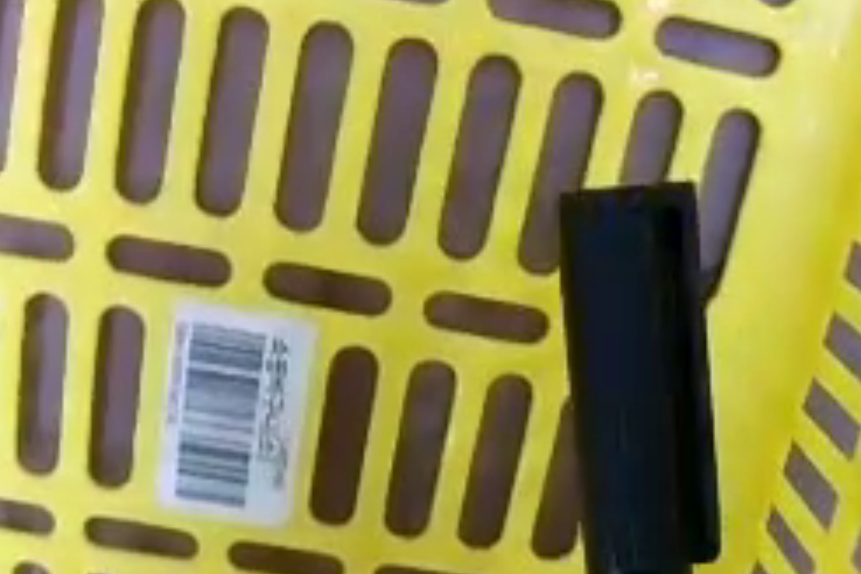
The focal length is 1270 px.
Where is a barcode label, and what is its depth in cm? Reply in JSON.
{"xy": [243, 404], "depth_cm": 21.6}
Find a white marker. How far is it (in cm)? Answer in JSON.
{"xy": [642, 561], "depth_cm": 13.5}
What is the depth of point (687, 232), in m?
0.129
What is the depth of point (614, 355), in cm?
13.2
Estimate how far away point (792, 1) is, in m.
0.192
